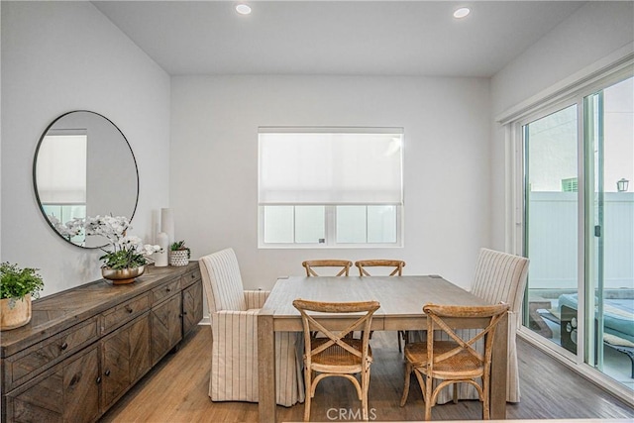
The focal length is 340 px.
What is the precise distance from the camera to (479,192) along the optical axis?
415 cm

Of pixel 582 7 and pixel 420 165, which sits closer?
pixel 582 7

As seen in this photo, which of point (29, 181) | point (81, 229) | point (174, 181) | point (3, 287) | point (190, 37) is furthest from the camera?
point (174, 181)

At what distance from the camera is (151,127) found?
3.64m

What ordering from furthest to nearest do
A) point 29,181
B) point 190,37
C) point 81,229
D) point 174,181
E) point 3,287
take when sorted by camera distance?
point 174,181 > point 190,37 > point 81,229 > point 29,181 > point 3,287

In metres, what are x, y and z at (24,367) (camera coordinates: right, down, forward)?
(-1.30, 0.69, 1.50)

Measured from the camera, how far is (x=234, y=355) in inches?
92.2

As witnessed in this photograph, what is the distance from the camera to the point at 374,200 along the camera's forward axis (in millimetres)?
4145

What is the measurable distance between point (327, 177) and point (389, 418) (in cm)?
262

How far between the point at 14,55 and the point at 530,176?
4.40 metres

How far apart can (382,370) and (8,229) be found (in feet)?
9.17

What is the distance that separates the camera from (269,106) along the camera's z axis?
13.3ft

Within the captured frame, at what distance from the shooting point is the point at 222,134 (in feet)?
13.3

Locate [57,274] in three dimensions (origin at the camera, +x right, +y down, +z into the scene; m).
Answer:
(-1.77, 0.43, 2.32)

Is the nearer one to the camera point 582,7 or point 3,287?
point 3,287

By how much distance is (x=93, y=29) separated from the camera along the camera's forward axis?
107 inches

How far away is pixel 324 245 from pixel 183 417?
2.38m

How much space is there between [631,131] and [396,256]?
7.82 feet

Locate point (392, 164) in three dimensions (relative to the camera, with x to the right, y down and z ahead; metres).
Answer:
(0.93, -0.57, 4.16)

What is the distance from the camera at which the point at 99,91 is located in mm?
2805

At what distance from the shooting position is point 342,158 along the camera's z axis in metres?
4.11

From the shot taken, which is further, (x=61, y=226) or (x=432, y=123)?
(x=432, y=123)

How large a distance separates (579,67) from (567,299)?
6.48 feet
